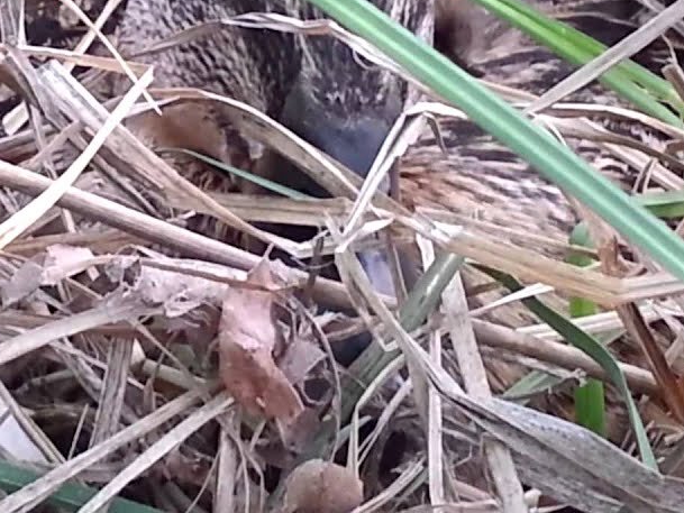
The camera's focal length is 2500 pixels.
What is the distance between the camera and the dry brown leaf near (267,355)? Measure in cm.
41
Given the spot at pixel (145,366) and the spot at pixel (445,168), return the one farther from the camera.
spot at pixel (445,168)
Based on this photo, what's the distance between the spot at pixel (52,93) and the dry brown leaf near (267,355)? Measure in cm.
6
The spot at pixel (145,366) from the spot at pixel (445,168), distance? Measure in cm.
16
